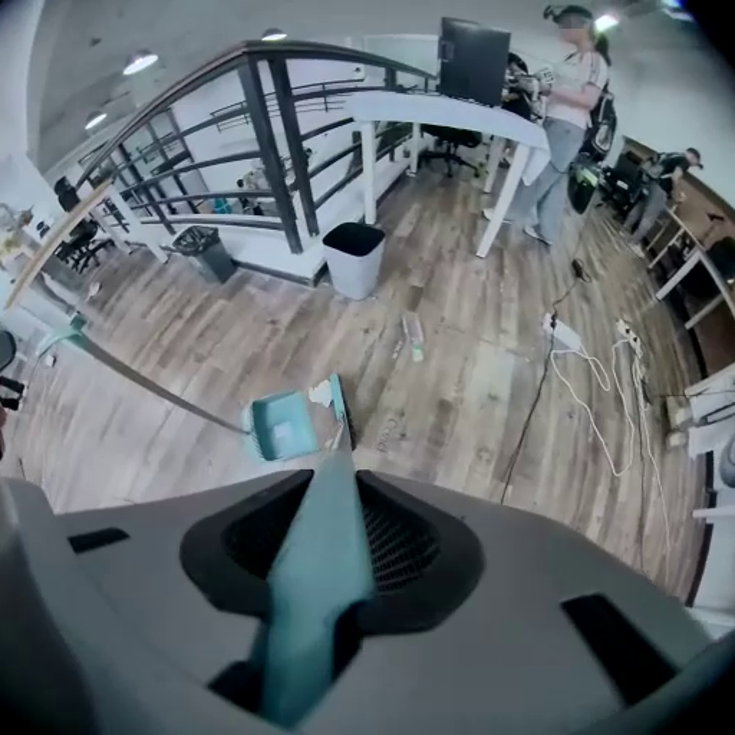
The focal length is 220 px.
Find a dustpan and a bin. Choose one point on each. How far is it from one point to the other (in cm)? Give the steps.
Dustpan: pixel (282, 428), depth ≈ 78.5 cm
Bin: pixel (355, 257), depth ≈ 74.7 cm
Difference across the image ≈ 69.1 cm
Depth difference = 78.5 - 74.7 = 3.8 cm
Distance = √(difference across the image² + depth difference²) = √(69.1² + 3.8²) = 69.2 cm
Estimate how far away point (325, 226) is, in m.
1.122
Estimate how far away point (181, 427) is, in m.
0.823
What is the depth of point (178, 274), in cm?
125.3
